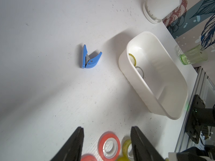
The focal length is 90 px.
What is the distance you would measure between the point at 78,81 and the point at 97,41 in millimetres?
133

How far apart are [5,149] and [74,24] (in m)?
0.29

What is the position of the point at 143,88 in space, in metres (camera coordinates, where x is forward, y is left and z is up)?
(0.244, -0.097, -0.019)

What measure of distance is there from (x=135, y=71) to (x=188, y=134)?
0.34 m

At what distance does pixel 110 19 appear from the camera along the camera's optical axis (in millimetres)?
324

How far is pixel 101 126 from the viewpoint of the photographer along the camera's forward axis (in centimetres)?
22.7

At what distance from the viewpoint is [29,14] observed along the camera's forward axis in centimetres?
21.7

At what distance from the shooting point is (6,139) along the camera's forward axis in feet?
0.52

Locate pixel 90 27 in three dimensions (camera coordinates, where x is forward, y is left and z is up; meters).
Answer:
(0.281, 0.053, 0.157)

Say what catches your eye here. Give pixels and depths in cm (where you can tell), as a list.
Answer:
- yellowish roll (127,148): 22.4 cm
- green glass (192,55)
- red roll (109,145): 22.3 cm

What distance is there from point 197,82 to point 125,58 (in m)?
0.50

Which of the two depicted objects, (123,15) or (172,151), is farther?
(123,15)

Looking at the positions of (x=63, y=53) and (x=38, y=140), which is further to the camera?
(x=63, y=53)

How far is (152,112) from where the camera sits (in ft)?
0.95

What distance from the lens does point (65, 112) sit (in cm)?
20.1

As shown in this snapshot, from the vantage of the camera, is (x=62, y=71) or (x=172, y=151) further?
(x=172, y=151)

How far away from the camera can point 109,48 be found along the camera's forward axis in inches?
11.50

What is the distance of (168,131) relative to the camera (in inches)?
12.44
